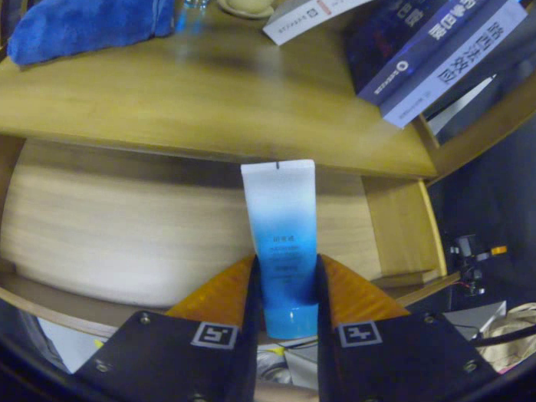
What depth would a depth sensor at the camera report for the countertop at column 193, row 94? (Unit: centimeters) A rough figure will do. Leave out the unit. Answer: 20
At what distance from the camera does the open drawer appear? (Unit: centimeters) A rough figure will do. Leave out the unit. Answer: 20
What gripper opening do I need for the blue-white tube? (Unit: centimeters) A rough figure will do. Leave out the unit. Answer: 3
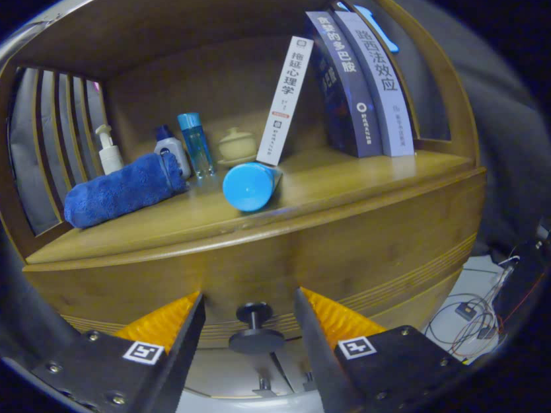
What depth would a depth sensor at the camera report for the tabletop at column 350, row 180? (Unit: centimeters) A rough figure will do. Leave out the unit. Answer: 16
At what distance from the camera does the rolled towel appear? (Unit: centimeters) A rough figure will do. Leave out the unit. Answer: 23
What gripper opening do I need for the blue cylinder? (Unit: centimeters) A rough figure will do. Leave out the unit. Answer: 3
